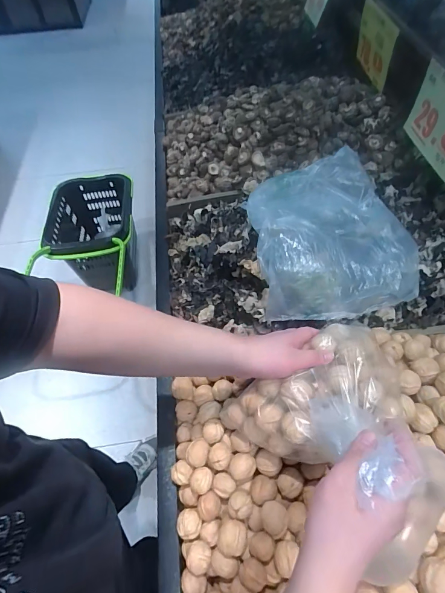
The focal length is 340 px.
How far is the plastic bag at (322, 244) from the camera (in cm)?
58.7
